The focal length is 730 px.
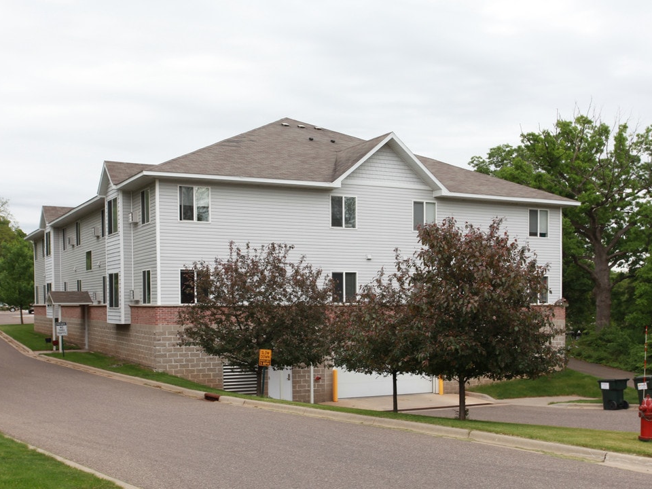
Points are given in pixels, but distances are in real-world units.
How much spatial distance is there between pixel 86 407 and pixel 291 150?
53.5 ft

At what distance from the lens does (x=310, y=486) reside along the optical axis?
9147mm

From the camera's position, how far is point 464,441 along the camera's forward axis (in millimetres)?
12494

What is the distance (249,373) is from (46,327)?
874 inches

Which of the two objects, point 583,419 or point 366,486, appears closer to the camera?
point 366,486

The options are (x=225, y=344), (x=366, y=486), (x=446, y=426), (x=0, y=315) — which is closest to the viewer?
(x=366, y=486)

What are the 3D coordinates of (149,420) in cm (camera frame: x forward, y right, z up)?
(1562, -378, -377)

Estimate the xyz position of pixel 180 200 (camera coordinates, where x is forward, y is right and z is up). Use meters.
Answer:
(26.40, -5.26, 1.61)

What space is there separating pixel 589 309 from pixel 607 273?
8.16 metres

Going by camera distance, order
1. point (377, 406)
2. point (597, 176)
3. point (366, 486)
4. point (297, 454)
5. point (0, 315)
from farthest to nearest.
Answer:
point (0, 315), point (597, 176), point (377, 406), point (297, 454), point (366, 486)

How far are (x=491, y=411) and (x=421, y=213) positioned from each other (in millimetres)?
9107

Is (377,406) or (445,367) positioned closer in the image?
(445,367)

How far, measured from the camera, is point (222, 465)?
34.2 ft

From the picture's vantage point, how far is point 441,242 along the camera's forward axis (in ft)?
51.4

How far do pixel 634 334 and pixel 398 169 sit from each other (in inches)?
830

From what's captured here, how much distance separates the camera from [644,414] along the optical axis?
39.5ft

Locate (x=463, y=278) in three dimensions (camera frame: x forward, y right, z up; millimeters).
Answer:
(15615, 2941, -719)

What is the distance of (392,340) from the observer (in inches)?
650

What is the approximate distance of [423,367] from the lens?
52.3ft

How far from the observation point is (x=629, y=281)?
50492mm

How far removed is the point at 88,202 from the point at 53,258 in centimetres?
1129

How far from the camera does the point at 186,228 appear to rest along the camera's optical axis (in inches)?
1044

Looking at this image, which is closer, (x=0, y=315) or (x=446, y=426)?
(x=446, y=426)
